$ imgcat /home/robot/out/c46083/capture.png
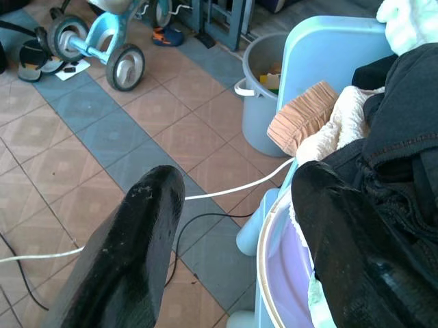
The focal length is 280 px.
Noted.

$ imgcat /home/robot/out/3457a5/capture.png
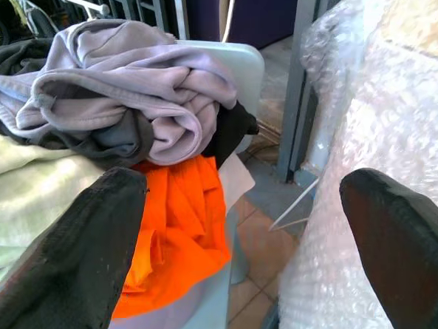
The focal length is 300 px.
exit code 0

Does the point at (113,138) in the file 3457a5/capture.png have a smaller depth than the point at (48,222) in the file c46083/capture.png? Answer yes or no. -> Yes
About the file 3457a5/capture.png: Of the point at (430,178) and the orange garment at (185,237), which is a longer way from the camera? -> orange garment at (185,237)
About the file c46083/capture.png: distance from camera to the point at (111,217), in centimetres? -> 6.8
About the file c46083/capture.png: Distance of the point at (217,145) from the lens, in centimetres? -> 101.3
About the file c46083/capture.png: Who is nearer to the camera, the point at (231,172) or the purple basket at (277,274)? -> purple basket at (277,274)
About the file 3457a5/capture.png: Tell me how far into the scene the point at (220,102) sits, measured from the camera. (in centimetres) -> 31.5
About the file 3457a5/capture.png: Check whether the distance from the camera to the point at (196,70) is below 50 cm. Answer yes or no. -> Yes
